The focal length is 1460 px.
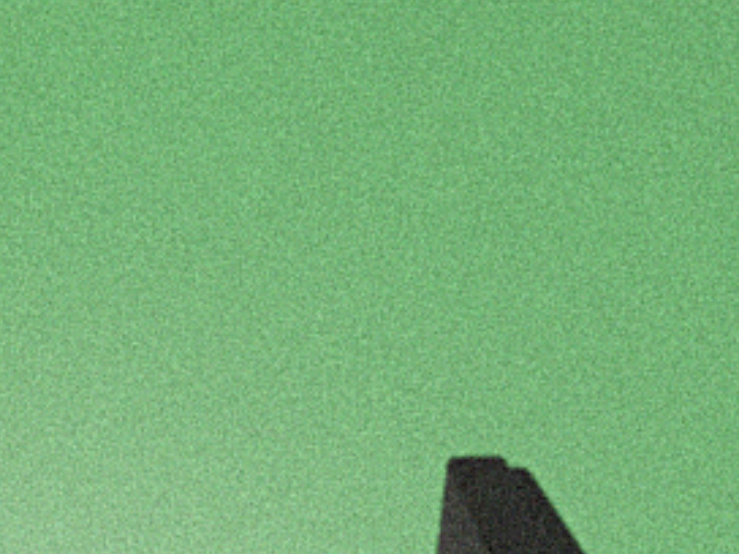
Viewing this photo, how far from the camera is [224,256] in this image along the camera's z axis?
0.29m

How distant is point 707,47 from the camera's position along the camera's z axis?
29.1 centimetres

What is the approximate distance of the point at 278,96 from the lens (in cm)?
28.7

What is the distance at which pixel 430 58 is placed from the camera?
28.7 centimetres

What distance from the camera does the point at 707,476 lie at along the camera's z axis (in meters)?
0.31

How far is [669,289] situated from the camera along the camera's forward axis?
30.2cm
